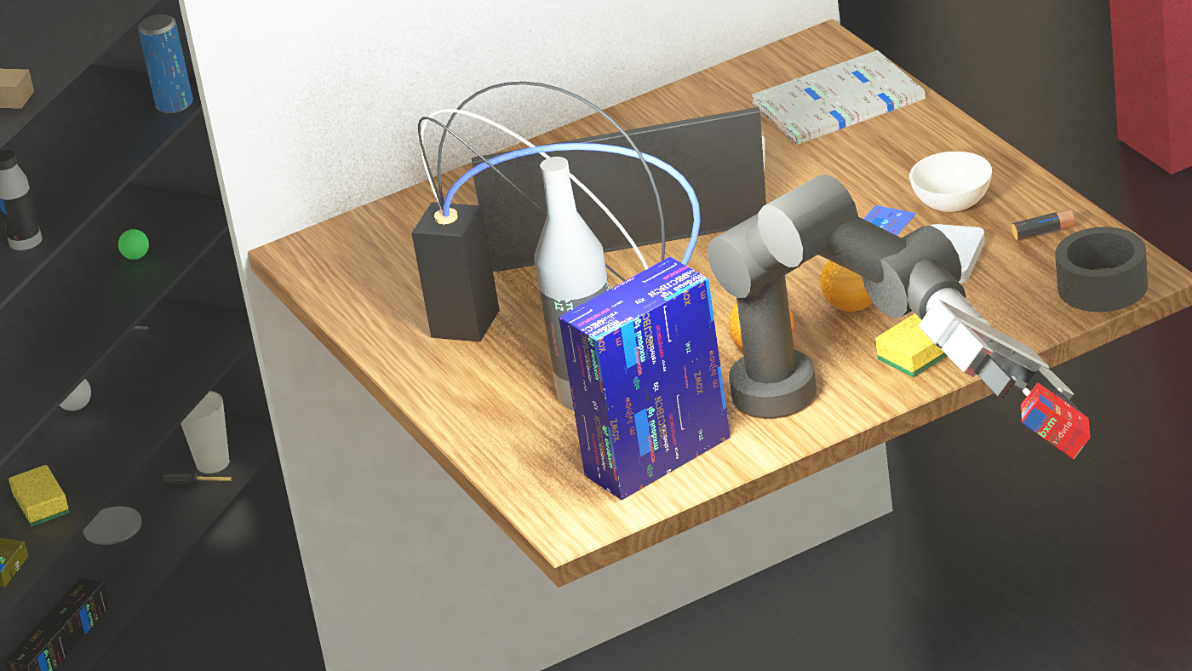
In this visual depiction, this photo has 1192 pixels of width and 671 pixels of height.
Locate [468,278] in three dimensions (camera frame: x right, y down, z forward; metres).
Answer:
(-0.145, -0.065, 4.230)

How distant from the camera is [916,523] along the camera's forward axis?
5.213 m

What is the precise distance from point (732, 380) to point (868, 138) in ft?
1.847

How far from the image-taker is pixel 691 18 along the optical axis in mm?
4684

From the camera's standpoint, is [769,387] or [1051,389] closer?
[1051,389]

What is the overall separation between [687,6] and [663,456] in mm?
861

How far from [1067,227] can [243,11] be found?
99.3 centimetres

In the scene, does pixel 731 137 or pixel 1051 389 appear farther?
pixel 731 137

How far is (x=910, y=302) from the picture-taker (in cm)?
388.0

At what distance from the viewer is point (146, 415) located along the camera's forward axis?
5.317 m

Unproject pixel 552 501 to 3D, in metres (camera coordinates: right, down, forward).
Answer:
(-0.047, 0.179, 4.007)

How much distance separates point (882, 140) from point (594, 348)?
77.6 centimetres

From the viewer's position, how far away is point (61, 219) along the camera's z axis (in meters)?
5.018

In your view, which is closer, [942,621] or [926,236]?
[926,236]

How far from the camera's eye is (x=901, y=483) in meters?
5.295

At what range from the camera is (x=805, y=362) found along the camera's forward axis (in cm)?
410.1

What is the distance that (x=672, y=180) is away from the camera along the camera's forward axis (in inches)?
169.78

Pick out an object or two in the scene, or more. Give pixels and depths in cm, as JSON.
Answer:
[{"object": "laptop", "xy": [627, 187], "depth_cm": 431.0}]
